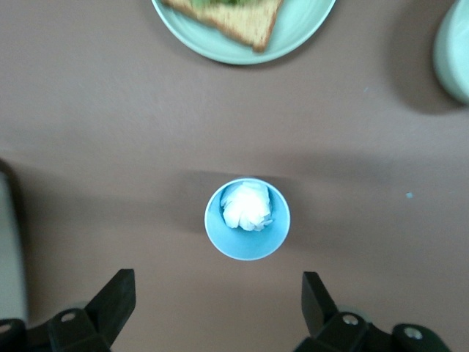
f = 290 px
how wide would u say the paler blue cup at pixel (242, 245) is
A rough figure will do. 3 inches
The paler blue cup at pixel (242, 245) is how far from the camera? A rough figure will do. 11 inches
